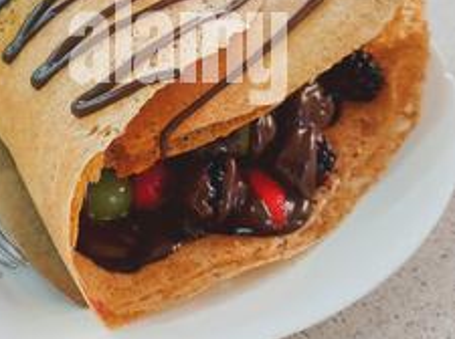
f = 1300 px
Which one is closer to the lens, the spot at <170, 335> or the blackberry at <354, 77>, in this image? The spot at <170, 335>.
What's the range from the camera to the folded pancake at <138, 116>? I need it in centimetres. 46.0 cm.
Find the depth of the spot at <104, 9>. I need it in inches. 19.1 in.
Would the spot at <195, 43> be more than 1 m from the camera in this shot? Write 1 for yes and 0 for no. 0
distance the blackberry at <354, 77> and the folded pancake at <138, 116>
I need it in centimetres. 10.5 cm.
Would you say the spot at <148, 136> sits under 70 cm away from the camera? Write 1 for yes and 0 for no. 1
